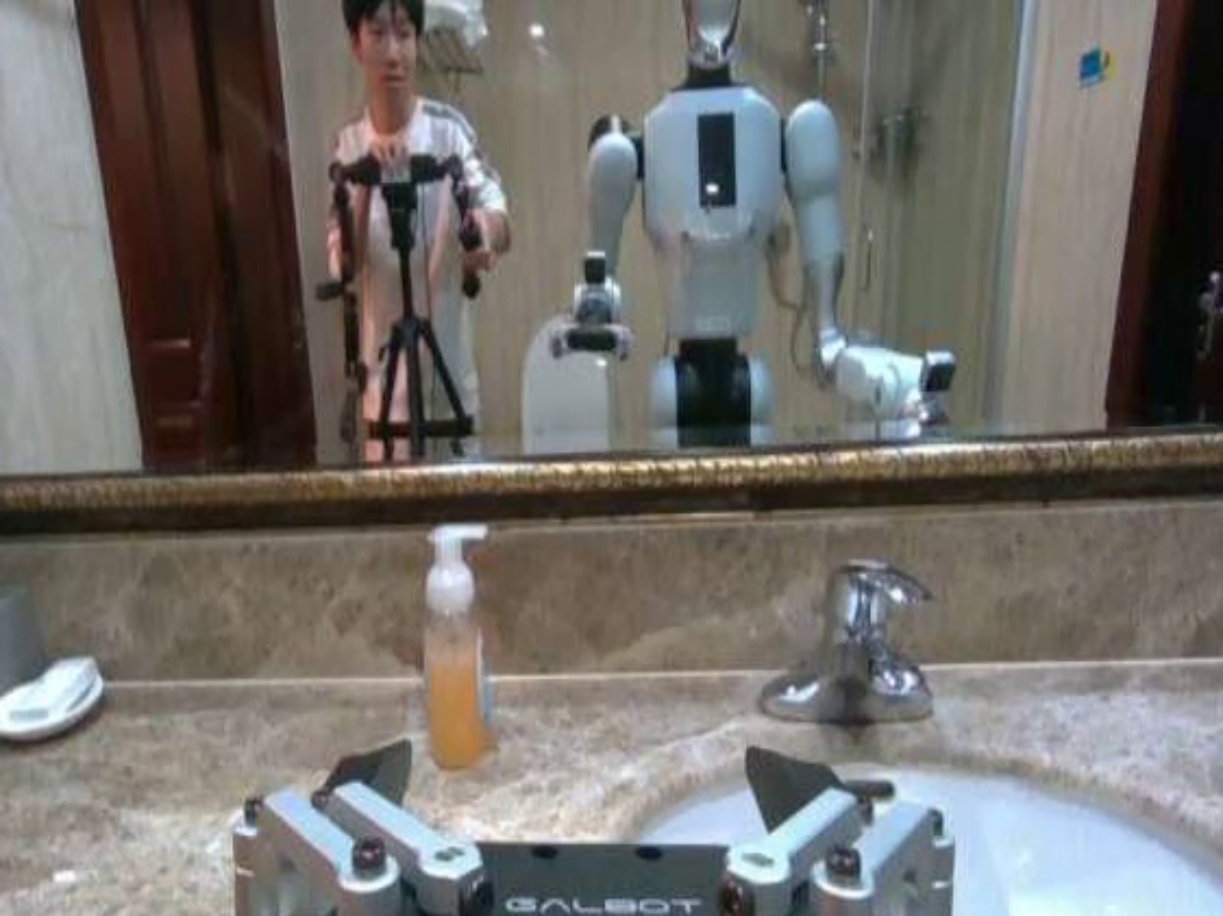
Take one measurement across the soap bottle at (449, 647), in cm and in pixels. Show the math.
Actual size ≈ 4.9 cm
Edge pixels: (425, 648), (481, 647)
Size in pixels = √((481 - 425)² + (648 - 647)²) = 56 px
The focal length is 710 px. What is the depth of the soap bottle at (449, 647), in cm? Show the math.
Distance = focal length · actual size / size in pixels = 710 · 4.9 / 56 = 62.1 cm
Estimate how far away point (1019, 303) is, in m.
2.163
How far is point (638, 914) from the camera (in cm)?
12.2
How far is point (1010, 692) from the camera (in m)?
0.667
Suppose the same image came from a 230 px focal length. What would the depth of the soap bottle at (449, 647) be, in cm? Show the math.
Distance = focal length · actual size / size in pixels = 230 · 4.9 / 56 = 20.1 cm
